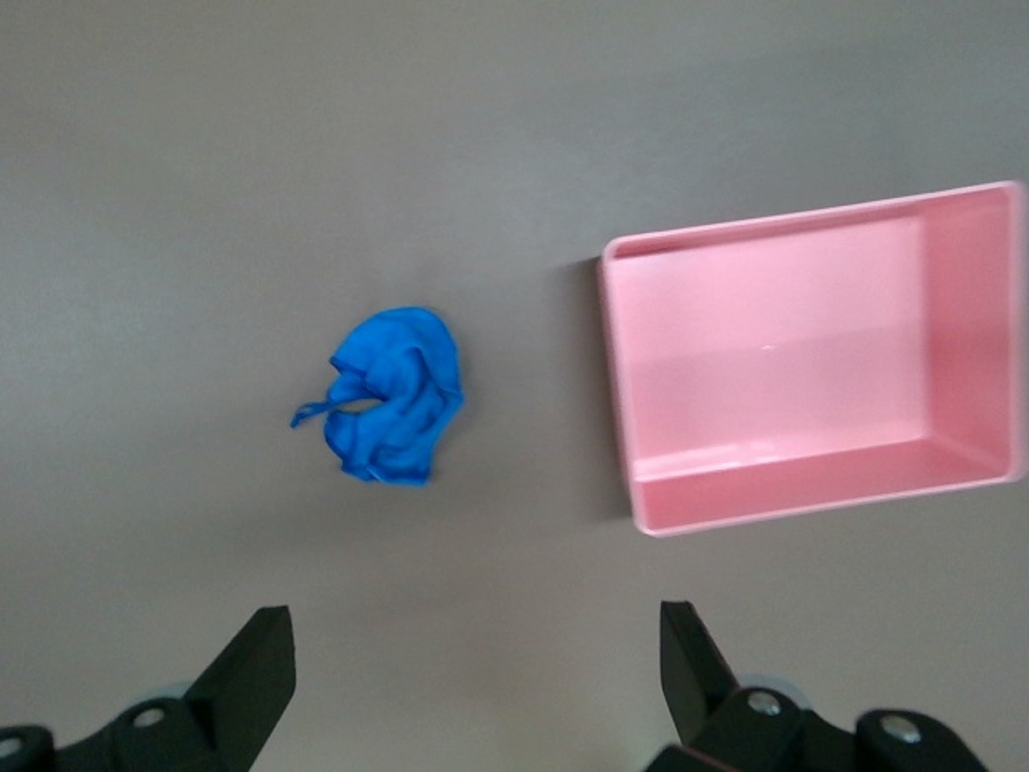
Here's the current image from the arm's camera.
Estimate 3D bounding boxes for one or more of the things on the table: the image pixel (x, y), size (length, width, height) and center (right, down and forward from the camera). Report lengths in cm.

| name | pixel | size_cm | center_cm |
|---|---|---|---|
| blue cloth | [405, 357] | [15.8, 12.8, 3.5] | [-10.9, 0.8, 56.9] |
| pink plastic bin | [778, 365] | [33.9, 24.9, 8.1] | [25.1, -2.4, 54.7] |

